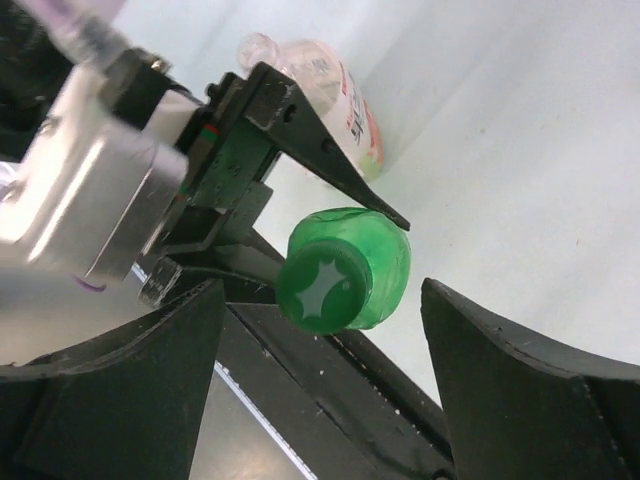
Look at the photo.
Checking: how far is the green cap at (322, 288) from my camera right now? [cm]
The green cap at (322, 288) lies at roughly 12.4 cm from the camera.
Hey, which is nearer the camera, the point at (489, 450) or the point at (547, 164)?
The nearer to the camera, of the point at (489, 450) and the point at (547, 164), is the point at (489, 450).
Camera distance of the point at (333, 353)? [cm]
The point at (333, 353) is at a depth of 43.5 cm.
